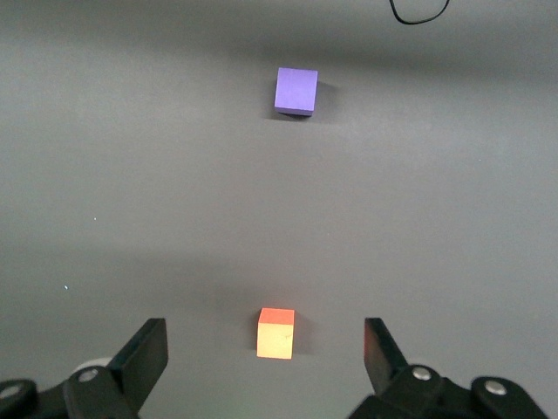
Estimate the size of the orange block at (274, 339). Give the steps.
Real size ≈ 8.1 cm
Endpoints: (274, 357), (276, 309)
Size in the image = √((276 − 274)² + (357 − 309)²) = 48 px
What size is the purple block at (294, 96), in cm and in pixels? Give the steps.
Real size ≈ 6.6 cm
Endpoints: (293, 113), (298, 69)
Size in the image = √((298 − 293)² + (113 − 69)²) = 44 px
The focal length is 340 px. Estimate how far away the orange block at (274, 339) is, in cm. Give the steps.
Depth = focal length × real size / size in the image = 340 × 8.1 / 48 = 57.4 cm
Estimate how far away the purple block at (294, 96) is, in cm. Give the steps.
Depth = focal length × real size / size in the image = 340 × 6.6 / 44 = 51.0 cm
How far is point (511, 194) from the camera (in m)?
0.580
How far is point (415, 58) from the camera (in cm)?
55.9
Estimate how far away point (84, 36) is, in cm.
58.2
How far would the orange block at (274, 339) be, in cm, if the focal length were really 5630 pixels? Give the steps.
Depth = focal length × real size / size in the image = 5630 × 8.1 / 48 = 950.1 cm
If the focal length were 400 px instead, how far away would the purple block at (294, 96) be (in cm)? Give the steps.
Depth = focal length × real size / size in the image = 400 × 6.6 / 44 = 60.0 cm
